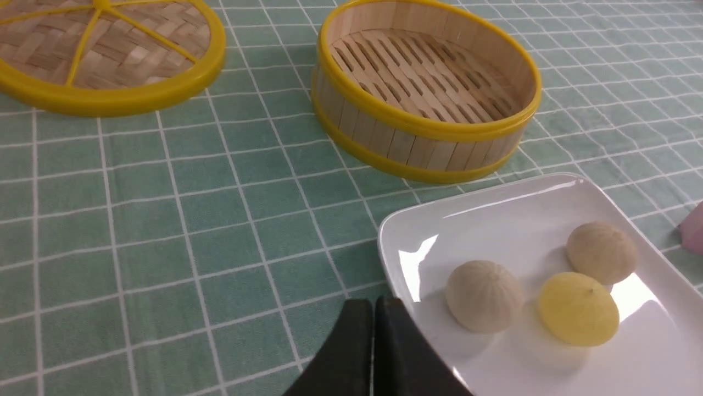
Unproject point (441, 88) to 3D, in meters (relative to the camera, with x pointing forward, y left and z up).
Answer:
(0.509, -0.089, 0.118)

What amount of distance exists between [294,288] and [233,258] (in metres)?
0.049

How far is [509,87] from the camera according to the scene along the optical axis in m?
0.514

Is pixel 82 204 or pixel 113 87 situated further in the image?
pixel 113 87

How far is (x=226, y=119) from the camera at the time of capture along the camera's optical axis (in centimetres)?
45.7

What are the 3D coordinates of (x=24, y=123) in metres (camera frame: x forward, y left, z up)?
(0.405, 0.268, 0.066)

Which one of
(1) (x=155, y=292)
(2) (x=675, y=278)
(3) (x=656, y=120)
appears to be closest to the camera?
(1) (x=155, y=292)

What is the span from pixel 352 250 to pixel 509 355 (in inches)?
5.33

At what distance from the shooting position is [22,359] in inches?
11.35

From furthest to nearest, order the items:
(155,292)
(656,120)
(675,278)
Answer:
(656,120), (675,278), (155,292)

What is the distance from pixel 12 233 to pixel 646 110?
0.709 metres

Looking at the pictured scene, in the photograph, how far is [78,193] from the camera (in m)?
0.372

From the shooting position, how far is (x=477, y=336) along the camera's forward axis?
1.137 feet

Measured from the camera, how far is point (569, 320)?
335 mm

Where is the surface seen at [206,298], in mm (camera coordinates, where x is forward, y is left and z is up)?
(336, 100, -64)

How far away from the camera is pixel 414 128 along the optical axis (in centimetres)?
40.6

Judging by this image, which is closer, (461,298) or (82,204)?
(461,298)

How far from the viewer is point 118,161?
39.9 cm

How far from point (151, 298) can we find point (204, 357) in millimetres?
55

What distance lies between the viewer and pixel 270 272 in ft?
1.178

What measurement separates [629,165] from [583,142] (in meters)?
0.055

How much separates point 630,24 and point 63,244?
0.889m

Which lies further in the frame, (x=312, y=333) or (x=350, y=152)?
(x=350, y=152)
